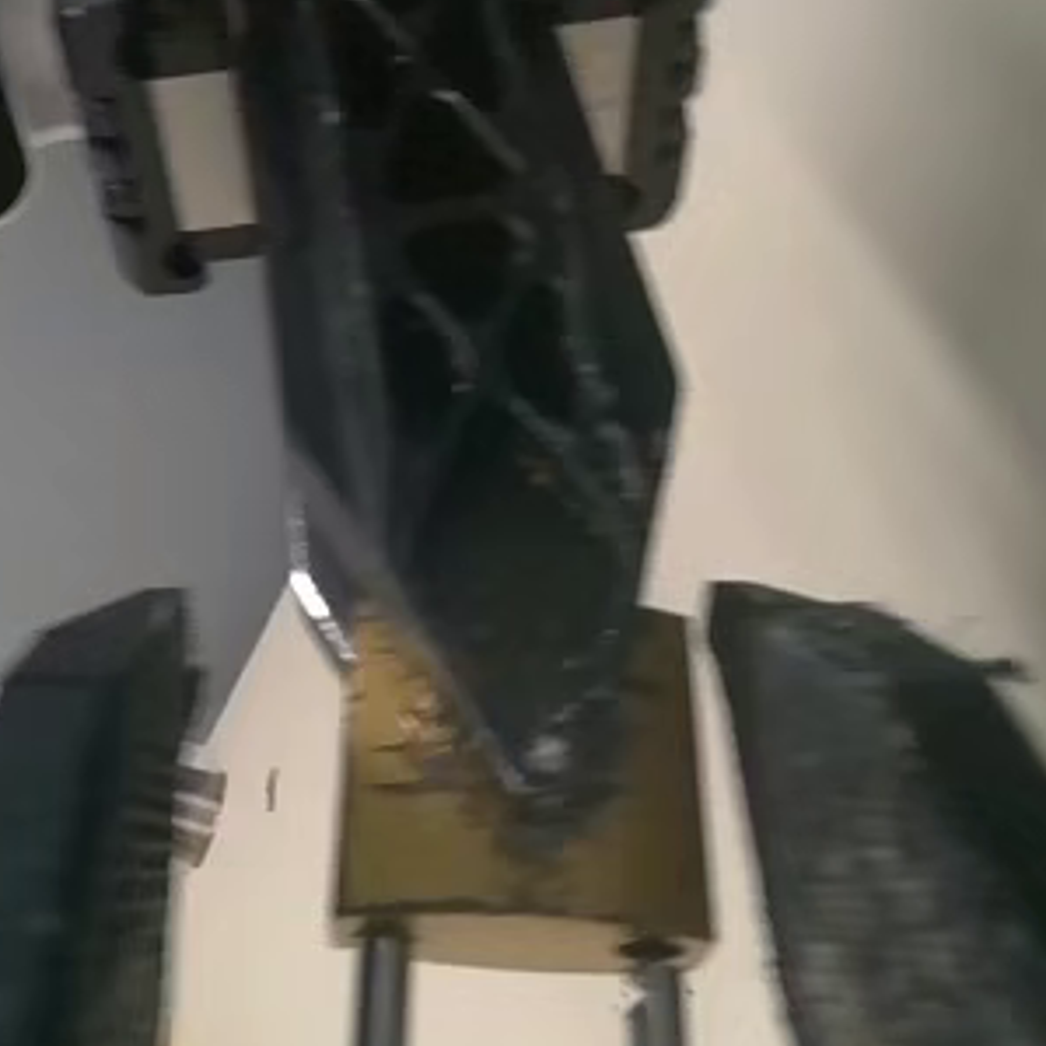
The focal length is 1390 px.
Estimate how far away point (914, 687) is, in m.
0.082
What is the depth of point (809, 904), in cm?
8.6
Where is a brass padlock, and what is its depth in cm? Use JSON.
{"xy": [460, 872], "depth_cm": 8.7}
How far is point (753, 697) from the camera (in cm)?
9.6
